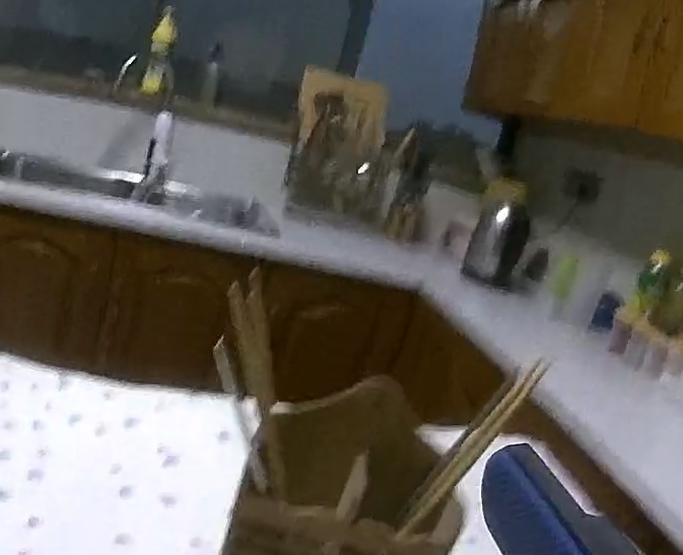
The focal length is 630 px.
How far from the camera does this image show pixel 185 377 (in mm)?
1483

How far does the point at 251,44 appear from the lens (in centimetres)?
220.3

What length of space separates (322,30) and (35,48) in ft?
3.404

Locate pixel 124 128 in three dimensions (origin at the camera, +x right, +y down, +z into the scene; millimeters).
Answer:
(-671, -468, 1921)

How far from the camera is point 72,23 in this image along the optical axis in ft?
6.592

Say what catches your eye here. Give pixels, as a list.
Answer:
- slatted wooden utensil holder (333, 547)
- dish rack (353, 166)
- dotted tablecloth (54, 552)
- kettle (495, 227)
- sink (115, 182)

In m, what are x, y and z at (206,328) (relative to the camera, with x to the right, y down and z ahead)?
(-0.306, 0.117, 1.467)

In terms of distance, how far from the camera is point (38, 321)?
4.545 ft

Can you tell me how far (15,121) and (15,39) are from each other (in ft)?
1.290

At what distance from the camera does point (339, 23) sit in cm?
227.7

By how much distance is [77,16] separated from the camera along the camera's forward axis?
6.593 feet

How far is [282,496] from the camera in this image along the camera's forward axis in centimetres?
42.5

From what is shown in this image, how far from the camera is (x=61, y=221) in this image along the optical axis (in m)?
1.348
